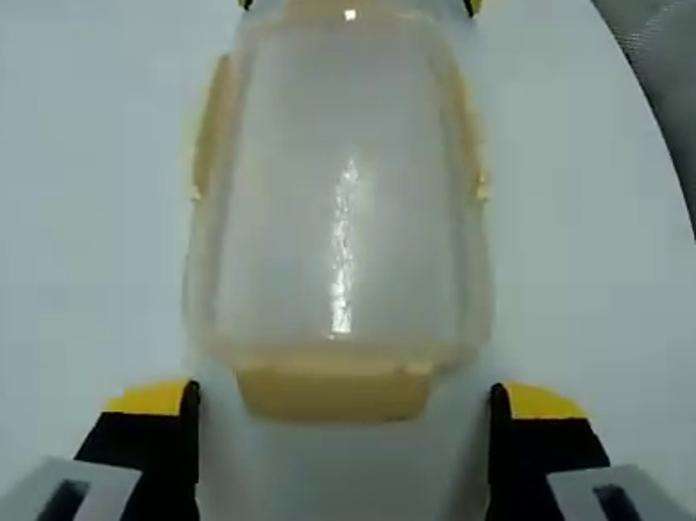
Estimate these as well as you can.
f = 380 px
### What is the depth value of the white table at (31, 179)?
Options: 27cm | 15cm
15cm

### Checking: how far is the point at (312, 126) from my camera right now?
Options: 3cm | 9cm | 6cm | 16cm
16cm

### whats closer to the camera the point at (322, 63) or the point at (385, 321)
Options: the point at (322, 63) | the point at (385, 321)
the point at (385, 321)

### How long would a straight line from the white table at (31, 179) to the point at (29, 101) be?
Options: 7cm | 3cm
7cm

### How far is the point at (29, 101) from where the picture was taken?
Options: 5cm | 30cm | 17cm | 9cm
17cm

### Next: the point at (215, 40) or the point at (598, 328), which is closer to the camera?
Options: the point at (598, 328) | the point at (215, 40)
the point at (598, 328)

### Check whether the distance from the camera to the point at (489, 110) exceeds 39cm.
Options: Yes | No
No

